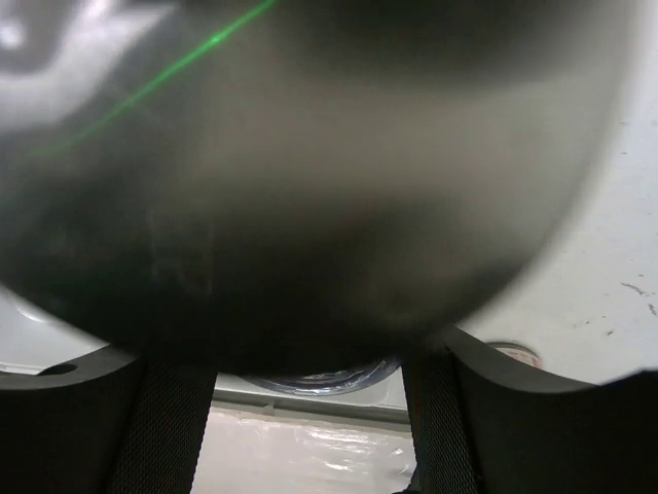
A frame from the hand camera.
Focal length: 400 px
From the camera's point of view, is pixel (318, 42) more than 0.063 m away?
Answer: Yes
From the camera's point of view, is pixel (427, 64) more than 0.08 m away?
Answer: Yes
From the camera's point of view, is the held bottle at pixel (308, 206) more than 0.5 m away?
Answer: No
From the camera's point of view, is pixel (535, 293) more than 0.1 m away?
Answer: Yes
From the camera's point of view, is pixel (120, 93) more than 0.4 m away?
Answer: No
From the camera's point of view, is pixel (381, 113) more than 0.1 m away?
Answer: Yes
